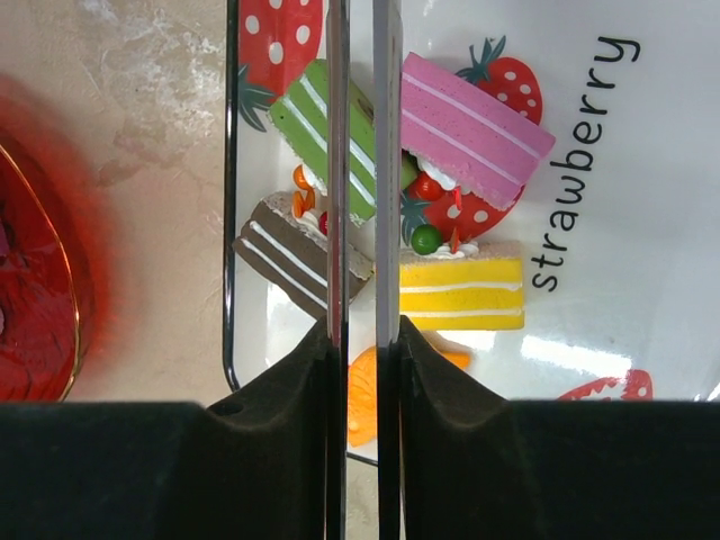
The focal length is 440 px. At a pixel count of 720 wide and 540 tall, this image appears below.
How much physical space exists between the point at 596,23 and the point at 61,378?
0.37 m

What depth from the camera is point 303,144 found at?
0.19 metres

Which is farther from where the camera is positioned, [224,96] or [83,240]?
[83,240]

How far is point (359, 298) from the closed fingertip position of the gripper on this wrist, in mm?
86

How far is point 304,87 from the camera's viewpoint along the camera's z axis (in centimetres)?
18.1

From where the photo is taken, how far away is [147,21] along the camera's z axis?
0.735 ft

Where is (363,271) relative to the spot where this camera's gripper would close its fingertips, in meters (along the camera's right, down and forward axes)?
(-0.001, -0.018, 0.063)

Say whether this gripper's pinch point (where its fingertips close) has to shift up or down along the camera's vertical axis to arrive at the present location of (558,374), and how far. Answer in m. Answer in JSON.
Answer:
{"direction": "down", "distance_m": 0.033}

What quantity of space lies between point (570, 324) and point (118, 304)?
0.28 metres

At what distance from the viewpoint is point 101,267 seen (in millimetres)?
289

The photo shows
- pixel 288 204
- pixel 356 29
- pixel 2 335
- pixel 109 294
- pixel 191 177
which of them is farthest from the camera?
pixel 2 335

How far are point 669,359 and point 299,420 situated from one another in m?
0.20

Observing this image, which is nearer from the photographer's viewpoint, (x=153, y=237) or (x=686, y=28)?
(x=686, y=28)

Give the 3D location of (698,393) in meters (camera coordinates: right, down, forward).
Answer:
(0.153, 0.054, 0.202)

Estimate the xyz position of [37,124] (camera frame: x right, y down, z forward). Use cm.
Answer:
(-20.1, -9.3, 26.6)

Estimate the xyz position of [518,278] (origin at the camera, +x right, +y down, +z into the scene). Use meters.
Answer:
(0.063, 0.001, 0.183)

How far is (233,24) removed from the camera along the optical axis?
0.20 metres

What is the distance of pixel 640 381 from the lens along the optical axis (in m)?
0.21

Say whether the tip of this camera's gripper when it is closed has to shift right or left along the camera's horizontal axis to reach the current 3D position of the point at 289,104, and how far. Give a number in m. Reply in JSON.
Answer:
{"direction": "left", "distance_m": 0.032}

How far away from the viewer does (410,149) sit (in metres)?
0.18

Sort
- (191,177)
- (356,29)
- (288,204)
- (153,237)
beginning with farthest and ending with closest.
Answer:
1. (153,237)
2. (191,177)
3. (288,204)
4. (356,29)

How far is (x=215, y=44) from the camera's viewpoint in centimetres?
21.8

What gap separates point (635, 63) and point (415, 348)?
14.9 centimetres

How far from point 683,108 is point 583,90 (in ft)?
0.12

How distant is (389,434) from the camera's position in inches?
3.86

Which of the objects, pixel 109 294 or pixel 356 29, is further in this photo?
pixel 109 294

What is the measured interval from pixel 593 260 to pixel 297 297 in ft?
0.46
